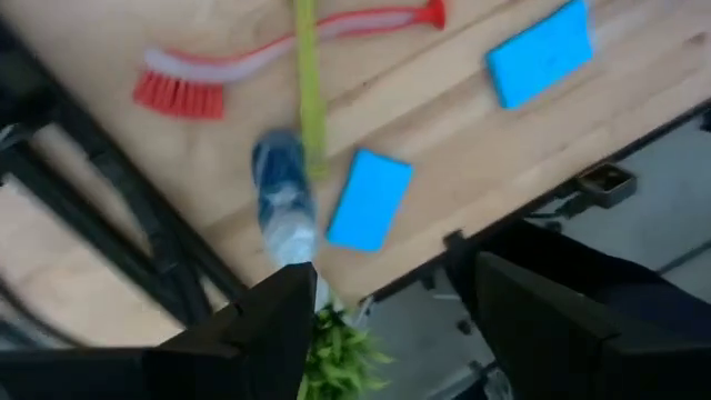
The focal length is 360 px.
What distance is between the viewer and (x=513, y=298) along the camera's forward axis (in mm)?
83

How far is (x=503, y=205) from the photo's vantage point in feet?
1.438

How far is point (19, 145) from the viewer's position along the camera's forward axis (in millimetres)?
275

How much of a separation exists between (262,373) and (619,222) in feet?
6.603

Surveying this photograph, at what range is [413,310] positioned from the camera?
1.614 meters

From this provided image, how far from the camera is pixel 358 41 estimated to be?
31.3 centimetres

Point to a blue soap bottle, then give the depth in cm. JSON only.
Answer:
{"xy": [282, 199], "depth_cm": 22.7}

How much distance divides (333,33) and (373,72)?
5.3 cm

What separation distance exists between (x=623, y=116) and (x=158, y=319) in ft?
1.881

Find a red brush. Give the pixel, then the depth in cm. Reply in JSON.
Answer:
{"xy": [222, 76], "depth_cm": 27.7}

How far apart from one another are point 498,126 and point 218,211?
0.304m

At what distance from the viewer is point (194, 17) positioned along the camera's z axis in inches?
10.88

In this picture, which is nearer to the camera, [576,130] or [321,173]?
[321,173]

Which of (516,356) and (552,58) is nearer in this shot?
(516,356)

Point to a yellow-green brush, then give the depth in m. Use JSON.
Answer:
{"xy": [308, 95], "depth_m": 0.309}

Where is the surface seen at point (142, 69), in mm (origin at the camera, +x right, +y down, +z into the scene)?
(-171, -107, 283)

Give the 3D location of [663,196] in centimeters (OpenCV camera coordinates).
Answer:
(141.3, -3.4, 164.5)

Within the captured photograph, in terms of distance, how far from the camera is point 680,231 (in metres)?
1.778

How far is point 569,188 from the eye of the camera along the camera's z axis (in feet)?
1.479

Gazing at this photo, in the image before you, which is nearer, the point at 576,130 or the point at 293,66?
the point at 293,66
